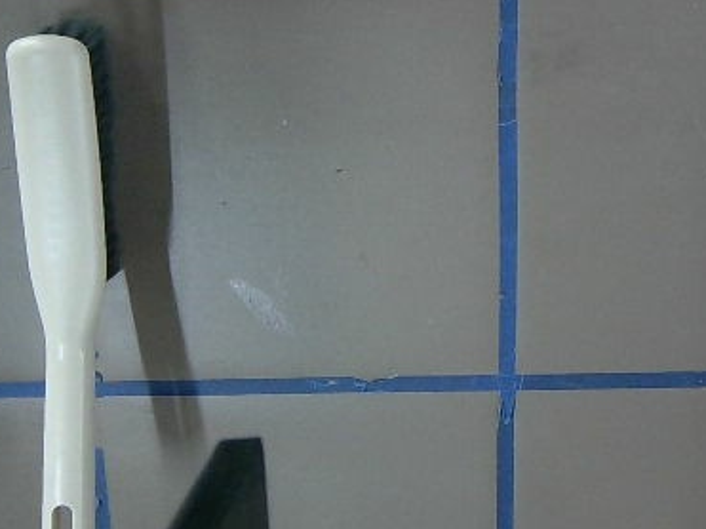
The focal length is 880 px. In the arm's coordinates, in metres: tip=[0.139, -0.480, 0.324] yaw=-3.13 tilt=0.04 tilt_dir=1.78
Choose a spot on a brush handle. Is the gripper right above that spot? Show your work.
Brush handle: at (67, 514)
Where the gripper would land: (483, 153)
Error right in the image ≈ -0.214 m
Error up in the image ≈ -0.167 m
Image right, in the arm's axes = (cos(yaw), sin(yaw)) = (cos(-3.13), sin(-3.13)) = (-1.000, -0.012)
Image up, in the arm's axes = (-sin(yaw), cos(yaw)) = (0.012, -1.000)
Move = error right × image right + error up × image up = -0.214 × (-1.000, -0.012) + (-0.167) × (0.012, -1.000) = (0.212, 0.170) m
Goal = tip + move = (0.139, -0.480) + (0.212, 0.170) = (0.351, -0.310) m
Distance to move = √(0.212² + 0.170²) = 0.272 m
Lined up (within 0.02 m)? 0.272 ≥ 0.02, so no
